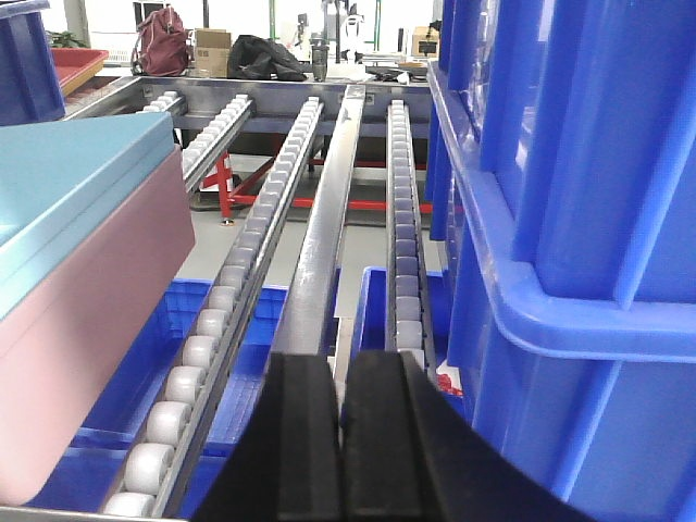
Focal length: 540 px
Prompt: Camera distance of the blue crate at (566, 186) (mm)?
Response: I'd estimate 193 mm.

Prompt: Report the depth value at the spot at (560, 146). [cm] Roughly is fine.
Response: Around 20 cm.

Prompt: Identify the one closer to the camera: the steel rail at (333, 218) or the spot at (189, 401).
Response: Should be the spot at (189, 401).

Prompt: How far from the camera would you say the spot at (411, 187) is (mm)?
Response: Its depth is about 724 mm.

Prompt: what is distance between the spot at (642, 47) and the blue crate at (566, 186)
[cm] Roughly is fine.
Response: Best guess: 5 cm.

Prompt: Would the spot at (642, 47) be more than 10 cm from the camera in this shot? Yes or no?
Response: Yes.

